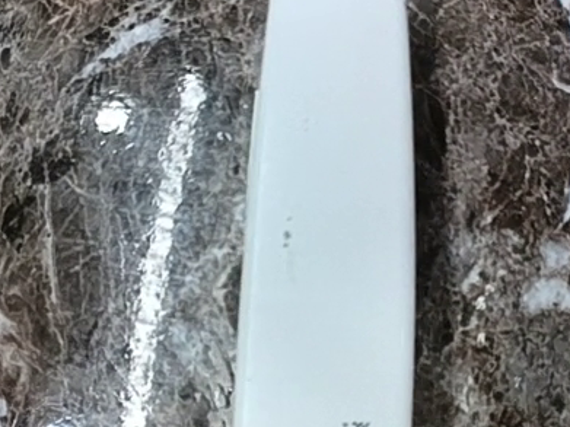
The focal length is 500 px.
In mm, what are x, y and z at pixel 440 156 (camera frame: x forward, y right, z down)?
(111, 36, -13)

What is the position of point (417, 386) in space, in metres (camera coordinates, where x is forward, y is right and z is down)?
(0.098, 0.028, 0.036)

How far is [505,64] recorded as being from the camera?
115 mm

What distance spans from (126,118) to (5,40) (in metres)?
0.058

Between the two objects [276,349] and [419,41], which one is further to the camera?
[419,41]

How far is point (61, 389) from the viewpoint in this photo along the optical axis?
10.5cm

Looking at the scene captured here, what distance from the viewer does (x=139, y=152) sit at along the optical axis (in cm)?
11.8

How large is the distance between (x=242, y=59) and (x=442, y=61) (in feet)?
0.165

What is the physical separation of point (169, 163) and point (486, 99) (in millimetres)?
78

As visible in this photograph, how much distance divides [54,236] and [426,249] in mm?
88

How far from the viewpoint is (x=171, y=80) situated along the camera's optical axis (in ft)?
0.403

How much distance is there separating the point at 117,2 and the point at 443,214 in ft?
0.354

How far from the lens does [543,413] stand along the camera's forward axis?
3.67 inches

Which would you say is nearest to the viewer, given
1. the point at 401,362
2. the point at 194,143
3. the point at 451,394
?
the point at 401,362

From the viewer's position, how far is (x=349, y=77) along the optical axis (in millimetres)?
91

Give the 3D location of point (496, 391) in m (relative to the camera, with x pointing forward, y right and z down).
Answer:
(0.096, 0.045, 0.038)

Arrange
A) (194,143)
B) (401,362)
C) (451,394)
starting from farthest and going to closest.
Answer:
(194,143) → (451,394) → (401,362)

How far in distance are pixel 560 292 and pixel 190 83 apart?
102 millimetres

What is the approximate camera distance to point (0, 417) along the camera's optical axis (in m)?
0.105

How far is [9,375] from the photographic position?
107mm

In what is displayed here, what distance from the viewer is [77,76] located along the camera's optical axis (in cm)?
12.7

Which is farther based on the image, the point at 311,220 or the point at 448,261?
the point at 448,261
